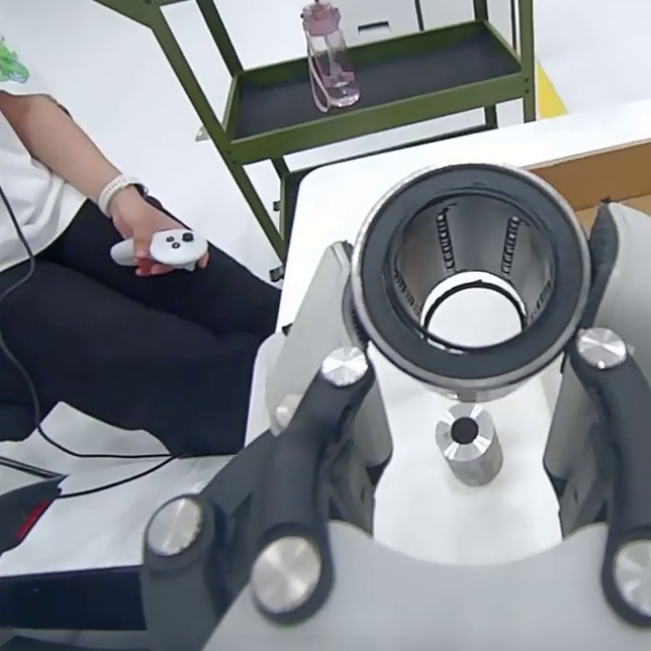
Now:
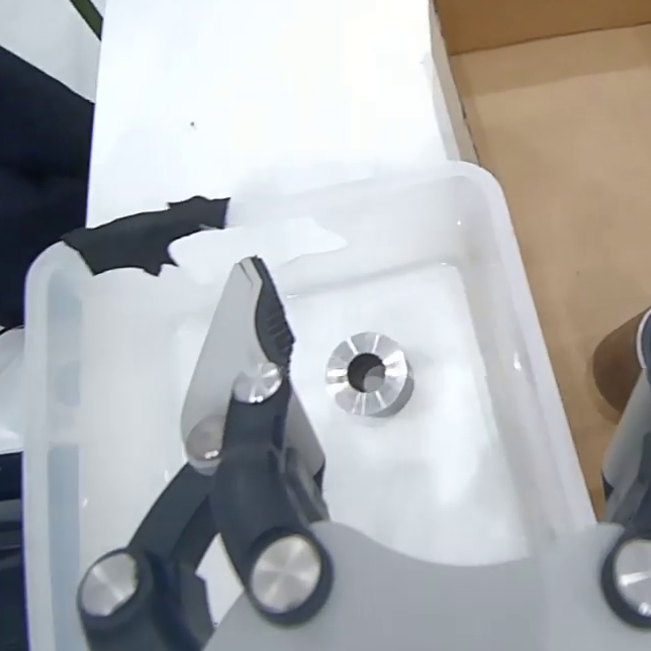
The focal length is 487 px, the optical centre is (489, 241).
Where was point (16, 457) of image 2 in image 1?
hidden
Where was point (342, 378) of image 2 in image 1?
[447, 439]
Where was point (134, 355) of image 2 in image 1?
hidden
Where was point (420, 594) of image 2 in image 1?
on the gripper
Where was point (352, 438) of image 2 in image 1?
[452, 507]
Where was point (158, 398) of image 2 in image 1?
hidden
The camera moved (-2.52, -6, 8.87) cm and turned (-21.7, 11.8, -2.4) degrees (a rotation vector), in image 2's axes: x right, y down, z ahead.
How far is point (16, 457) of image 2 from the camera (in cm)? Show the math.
In image 1: hidden, so can't triangulate
Depth by eye ≈ 44.7 cm
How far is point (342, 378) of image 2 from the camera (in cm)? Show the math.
In image 1: (447, 439)
Lens distortion: small
With the camera's turn undone = (447, 439) rotated by (21.7, -11.8, 2.4) degrees = (344, 244)
Disparity in y = 244 − 378 = -134 px
Pixels from centre = 244 − 241 = 3 px
Depth = (focal length × move down − pixels from centre × move ahead) / disparity = (487 × (-6) − 3 × 8.87) / (-134) = (-2922 − 26.61) / (-134) = -2948.61 / (-134) = 22.0 cm
